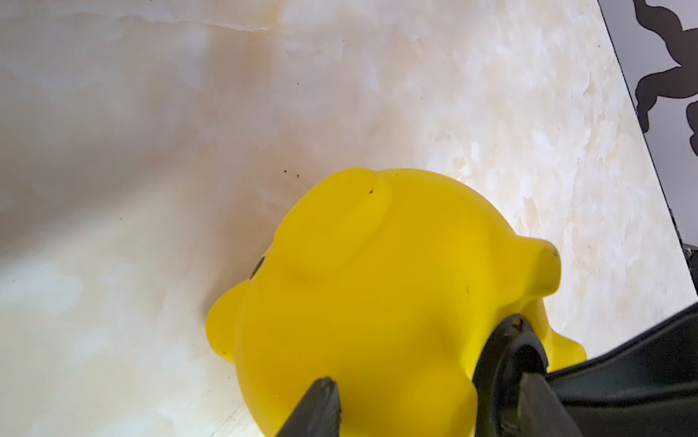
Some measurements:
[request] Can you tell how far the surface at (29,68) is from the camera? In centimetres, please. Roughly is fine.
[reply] Its depth is about 15 centimetres.
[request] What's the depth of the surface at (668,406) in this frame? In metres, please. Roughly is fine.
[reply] Maybe 0.09 metres.
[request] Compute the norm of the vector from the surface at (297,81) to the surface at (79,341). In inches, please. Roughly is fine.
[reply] Close to 5 inches.
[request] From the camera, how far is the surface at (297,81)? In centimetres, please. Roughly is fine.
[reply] I'd say 20 centimetres.
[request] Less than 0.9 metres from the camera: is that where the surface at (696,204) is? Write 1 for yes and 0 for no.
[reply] 1
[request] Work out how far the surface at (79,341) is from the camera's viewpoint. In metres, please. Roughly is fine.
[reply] I'd say 0.16 metres.
